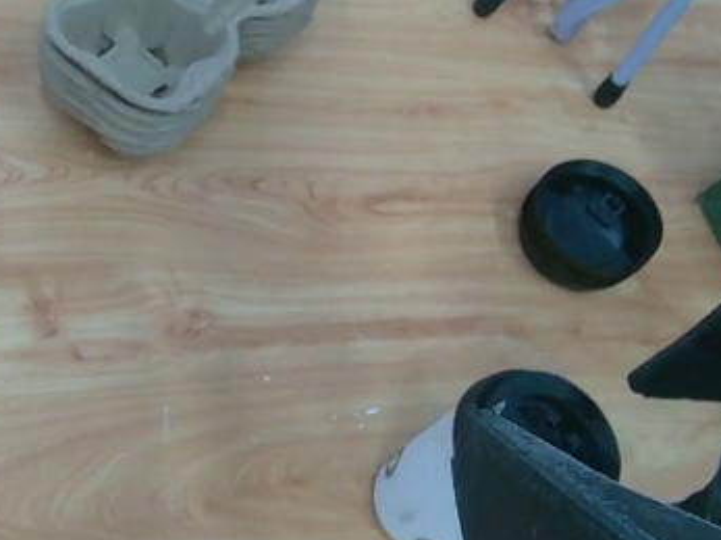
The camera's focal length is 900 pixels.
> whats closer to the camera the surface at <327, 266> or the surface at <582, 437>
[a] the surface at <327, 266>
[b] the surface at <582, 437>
b
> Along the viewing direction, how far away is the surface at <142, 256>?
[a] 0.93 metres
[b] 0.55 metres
b
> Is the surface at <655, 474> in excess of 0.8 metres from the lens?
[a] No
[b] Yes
a
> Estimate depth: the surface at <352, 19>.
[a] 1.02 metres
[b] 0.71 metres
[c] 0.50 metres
b
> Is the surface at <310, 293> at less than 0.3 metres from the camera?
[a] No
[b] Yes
a
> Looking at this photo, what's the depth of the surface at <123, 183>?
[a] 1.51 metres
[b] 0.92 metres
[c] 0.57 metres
c
